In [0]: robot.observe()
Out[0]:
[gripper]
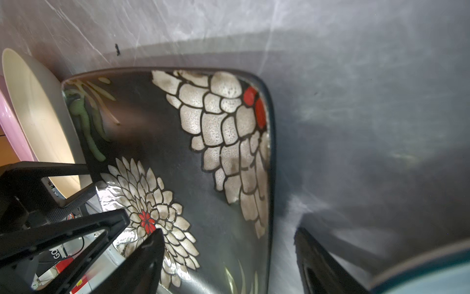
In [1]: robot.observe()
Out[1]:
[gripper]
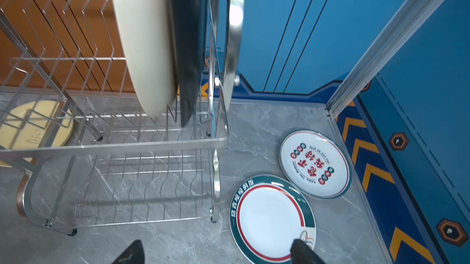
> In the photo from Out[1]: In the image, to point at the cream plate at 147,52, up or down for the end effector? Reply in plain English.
Needs to go up.
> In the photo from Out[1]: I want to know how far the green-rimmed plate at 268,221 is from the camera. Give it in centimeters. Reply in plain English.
The green-rimmed plate at 268,221 sits about 43.6 centimetres away.
